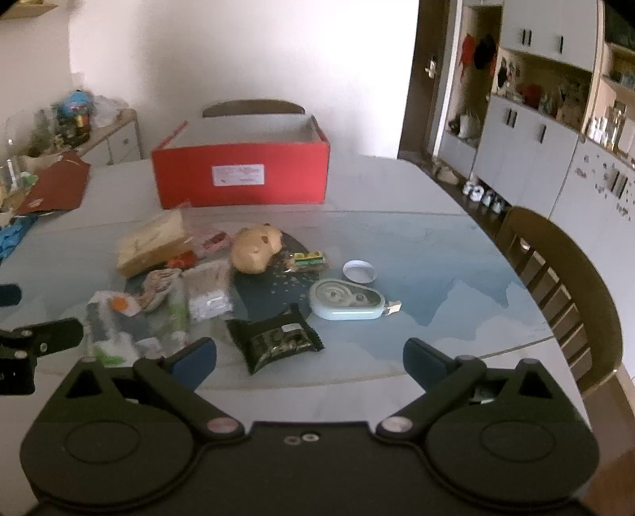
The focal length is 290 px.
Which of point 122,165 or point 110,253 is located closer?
point 110,253

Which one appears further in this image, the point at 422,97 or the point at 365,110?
the point at 422,97

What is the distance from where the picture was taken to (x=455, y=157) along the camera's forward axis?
2622 mm

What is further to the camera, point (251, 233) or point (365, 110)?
point (365, 110)

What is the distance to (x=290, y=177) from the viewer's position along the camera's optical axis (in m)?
0.450

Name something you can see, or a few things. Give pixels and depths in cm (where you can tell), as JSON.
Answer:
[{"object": "pale blue tape dispenser", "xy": [347, 299], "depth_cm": 31.1}, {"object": "white round cap", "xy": [359, 272], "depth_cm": 34.9}, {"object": "tan package", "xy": [153, 241], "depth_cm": 33.1}, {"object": "open red box", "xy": [243, 175], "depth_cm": 43.6}, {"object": "red lid", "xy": [56, 186]}, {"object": "dark snack bag", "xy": [275, 341], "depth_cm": 25.1}]

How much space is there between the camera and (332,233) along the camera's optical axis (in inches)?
16.81

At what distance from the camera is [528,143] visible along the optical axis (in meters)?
1.619

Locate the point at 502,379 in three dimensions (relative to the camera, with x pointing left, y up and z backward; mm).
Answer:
(-58, -33, -71)

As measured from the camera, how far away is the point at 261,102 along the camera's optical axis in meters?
1.138

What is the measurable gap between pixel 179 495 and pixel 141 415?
0.026m

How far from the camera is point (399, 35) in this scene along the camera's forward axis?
0.990 m

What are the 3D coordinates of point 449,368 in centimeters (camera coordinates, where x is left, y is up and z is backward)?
(-4.6, -3.3, -8.7)

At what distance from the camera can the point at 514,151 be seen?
5.835 ft

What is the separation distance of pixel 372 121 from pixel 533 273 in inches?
57.63

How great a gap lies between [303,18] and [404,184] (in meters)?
0.979

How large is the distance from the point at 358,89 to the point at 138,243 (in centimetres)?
124.7

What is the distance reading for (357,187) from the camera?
552mm
